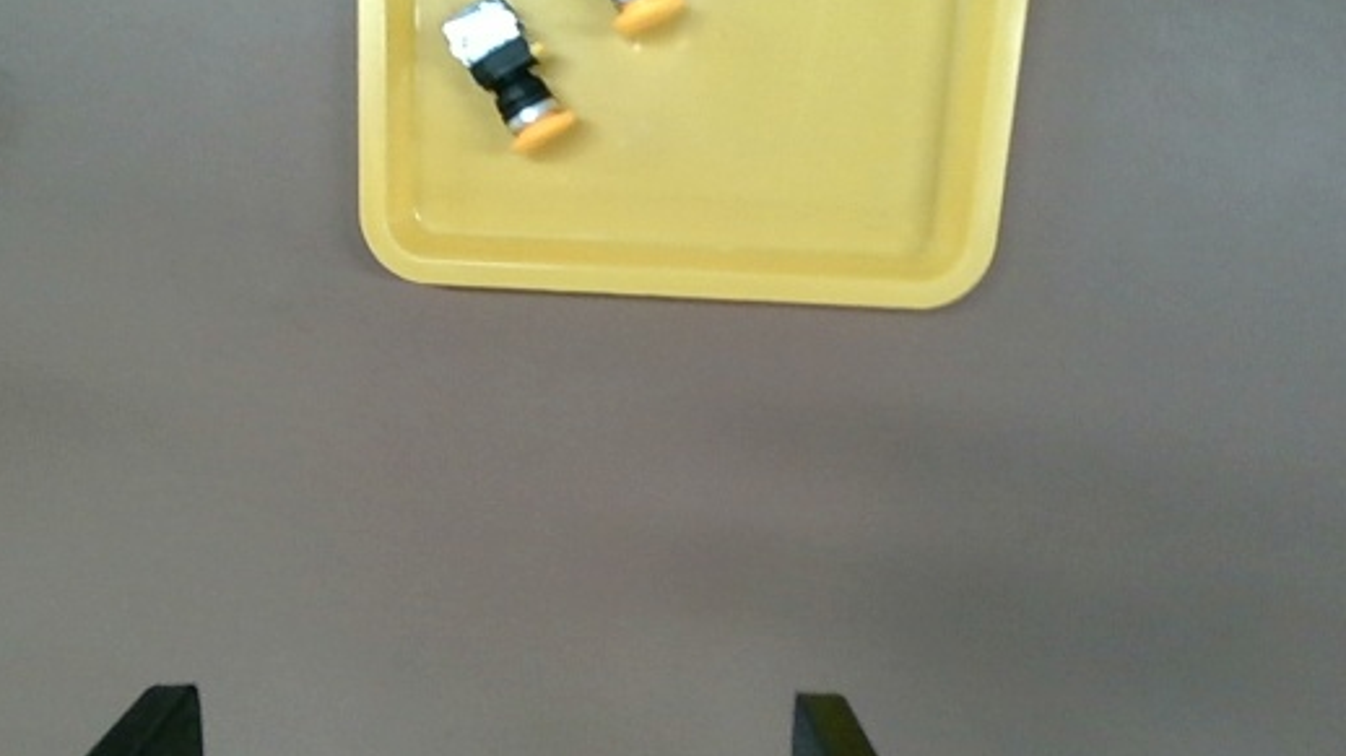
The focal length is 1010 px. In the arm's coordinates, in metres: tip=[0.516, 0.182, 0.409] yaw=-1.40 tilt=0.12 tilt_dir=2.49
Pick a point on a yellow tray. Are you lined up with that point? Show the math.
Yellow tray: pixel (801, 144)
Going straight down, the gripper lands at: (607, 315)
Gap right in the image ≈ 0.104 m
Gap up in the image ≈ 0.093 m
Image right, in the arm's axes = (cos(yaw), sin(yaw)) = (cos(-1.40), sin(-1.40)) = (0.170, -0.985)
Image up, in the arm's axes = (-sin(yaw), cos(yaw)) = (0.985, 0.170)
Move = gap right * image right + gap up * image up = 0.104 * (0.170, -0.985) + 0.093 * (0.985, 0.170) = (0.109, -0.087) m
Target = tip + move = (0.516, 0.182) + (0.109, -0.087) = (0.625, 0.095) m
Distance to move = sqrt(0.109^2 + (-0.087)^2) = 0.139 m
Lined up (within 0.02 m)? 0.139 >= 0.02, so no
